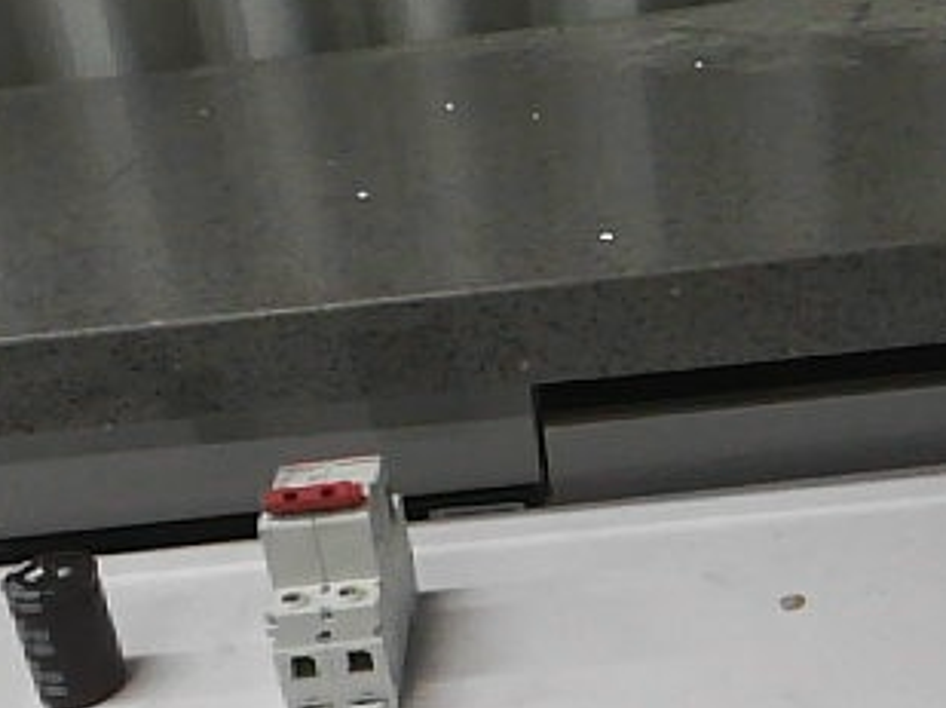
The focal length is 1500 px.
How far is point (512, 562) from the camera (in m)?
0.565
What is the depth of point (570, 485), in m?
0.596
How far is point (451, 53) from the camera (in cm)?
101.1
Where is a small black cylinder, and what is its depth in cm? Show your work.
Pixel: (53, 593)
Edge pixels: (42, 555), (91, 704)
Size in the image = √((91 - 42)² + (704 - 555)²) = 157 px
Physical size ≈ 5.2 cm
Distance from the camera = focal length · physical size / size in the image = 1500 · 5.2 / 157 = 49.7 cm
